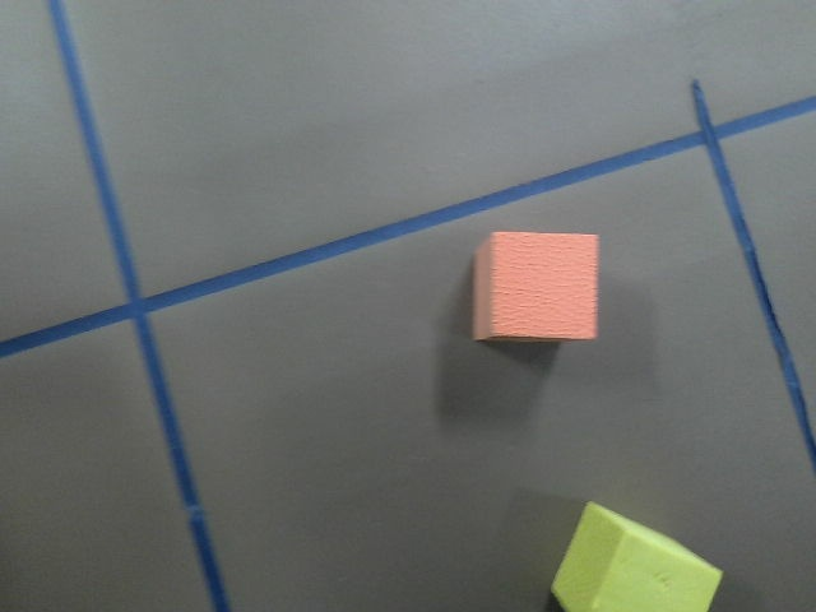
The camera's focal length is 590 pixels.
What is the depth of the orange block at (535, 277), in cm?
32.8
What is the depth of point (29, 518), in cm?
36.9
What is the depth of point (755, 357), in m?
0.401
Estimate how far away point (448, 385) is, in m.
0.389
